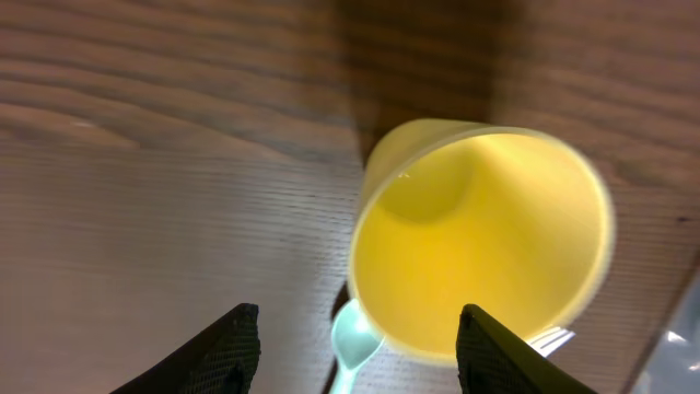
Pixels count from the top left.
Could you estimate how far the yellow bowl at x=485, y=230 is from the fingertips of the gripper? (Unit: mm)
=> 89
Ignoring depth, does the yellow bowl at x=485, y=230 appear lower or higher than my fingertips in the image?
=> higher
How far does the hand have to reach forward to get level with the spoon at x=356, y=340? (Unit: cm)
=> 7.9
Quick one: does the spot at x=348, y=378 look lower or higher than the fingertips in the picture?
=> lower
